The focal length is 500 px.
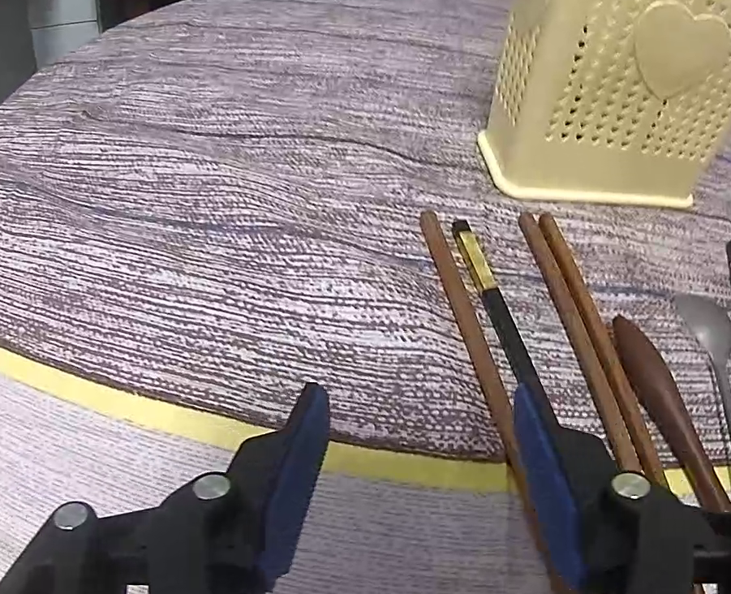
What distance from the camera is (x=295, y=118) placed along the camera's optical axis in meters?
0.27

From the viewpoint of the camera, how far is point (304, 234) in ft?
0.70

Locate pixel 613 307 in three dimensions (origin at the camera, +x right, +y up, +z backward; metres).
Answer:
(0.109, -0.006, -0.200)

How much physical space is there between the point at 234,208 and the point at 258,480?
16.1 cm

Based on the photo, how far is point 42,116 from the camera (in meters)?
0.27

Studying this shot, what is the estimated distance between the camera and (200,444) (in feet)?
0.50

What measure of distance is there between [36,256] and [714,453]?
302 mm

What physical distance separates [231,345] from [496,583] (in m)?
0.12

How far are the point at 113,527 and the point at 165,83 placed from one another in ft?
0.99

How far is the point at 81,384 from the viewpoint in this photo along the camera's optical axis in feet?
0.53

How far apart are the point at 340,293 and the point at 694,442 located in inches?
5.86

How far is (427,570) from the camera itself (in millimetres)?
131

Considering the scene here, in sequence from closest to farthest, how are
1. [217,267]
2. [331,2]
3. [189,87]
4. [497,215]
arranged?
[217,267] → [497,215] → [189,87] → [331,2]

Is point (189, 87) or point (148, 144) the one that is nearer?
point (148, 144)

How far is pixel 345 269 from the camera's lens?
0.20 metres

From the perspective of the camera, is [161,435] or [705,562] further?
[161,435]

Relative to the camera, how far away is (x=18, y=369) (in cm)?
16.0

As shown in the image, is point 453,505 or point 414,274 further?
point 414,274

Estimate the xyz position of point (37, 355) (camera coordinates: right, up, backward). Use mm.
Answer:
(-130, -25, -165)

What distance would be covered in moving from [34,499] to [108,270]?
0.10 m

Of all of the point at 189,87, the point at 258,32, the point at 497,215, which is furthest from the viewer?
the point at 258,32

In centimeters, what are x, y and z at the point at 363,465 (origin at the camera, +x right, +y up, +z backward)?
(-0.2, -5.3, -15.2)

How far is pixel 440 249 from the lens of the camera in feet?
0.69
